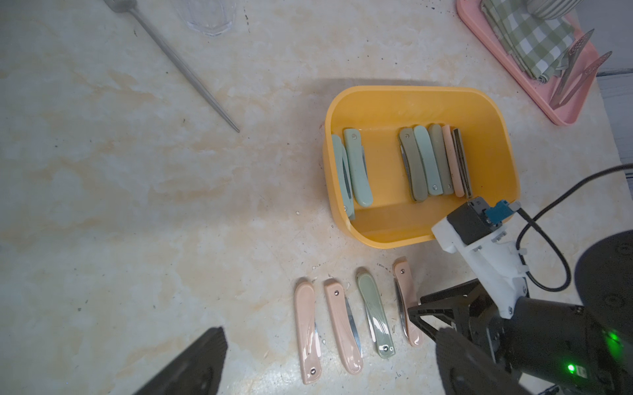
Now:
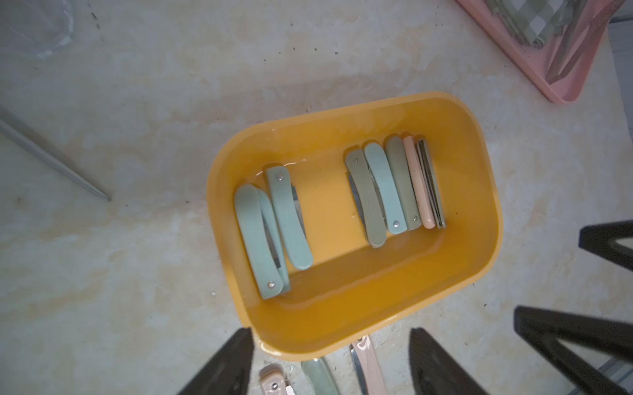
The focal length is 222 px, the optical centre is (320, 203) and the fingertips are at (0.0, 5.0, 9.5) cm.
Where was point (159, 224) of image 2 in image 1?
[268, 155]
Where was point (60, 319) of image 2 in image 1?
[194, 206]
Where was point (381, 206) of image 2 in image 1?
[424, 172]
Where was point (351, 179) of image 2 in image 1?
[403, 149]
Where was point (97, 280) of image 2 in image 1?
[222, 184]
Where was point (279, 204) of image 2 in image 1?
[352, 155]
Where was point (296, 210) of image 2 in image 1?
[364, 163]
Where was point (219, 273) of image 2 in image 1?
[304, 199]
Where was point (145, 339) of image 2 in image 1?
[247, 235]
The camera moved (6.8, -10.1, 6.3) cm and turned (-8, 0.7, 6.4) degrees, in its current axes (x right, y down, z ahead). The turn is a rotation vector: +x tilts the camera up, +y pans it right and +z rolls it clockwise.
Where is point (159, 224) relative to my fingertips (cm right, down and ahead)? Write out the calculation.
Same point in image 1: (268, 155)
Lens distortion: small
Corrected for the turn = (268, 155) rotated by (8, -0.7, -6.4) degrees = (256, 128)
Disparity in x = 256 - 159 = 97 px
Pixels from centre = 256 - 320 = -64 px
Depth = (focal length · move right - pixels from centre · move ahead) / disparity = (222 · 6.8 - (-64) · 6.3) / 97 = (1509.6 - (-403.2)) / 97 = 1912.8 / 97 = 19.7 cm
Right of the camera = (x - centre x) · depth / focal length = (159 - 320) · 19.7 / 222 = -14.3 cm
Down from the camera = (y - centre y) · depth / focal length = (224 - 203) · 19.7 / 222 = 1.9 cm
From the fingertips = (right, down, depth) - fingertips = (-14.3, 1.9, 19.7) - (0.0, 5.0, 9.5) = (-14.3, -3.1, 10.2) cm
Between the fingers? no
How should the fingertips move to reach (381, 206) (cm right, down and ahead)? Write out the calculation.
Same point in image 1: (424, 172)
Lens distortion: small
Corrected for the turn = (424, 172) rotated by (8, -0.7, -6.4) degrees = (418, 128)
Disparity in y = 128 - 206 = -78 px
Pixels from centre = 128 - 203 = -75 px
Depth = (focal length · move down - pixels from centre · move ahead) / disparity = (222 · (-10.1) - (-75) · 6.3) / (-78) = (-2242.2 - (-472.5)) / (-78) = -1769.7 / (-78) = 22.7 cm
Right of the camera = (x - centre x) · depth / focal length = (381 - 320) · 22.7 / 222 = 6.2 cm
Down from the camera = (y - centre y) · depth / focal length = (206 - 203) · 22.7 / 222 = 0.3 cm
From the fingertips = (right, down, depth) - fingertips = (6.2, 0.3, 22.7) - (0.0, 5.0, 9.5) = (6.2, -4.7, 13.2) cm
Between the fingers? no
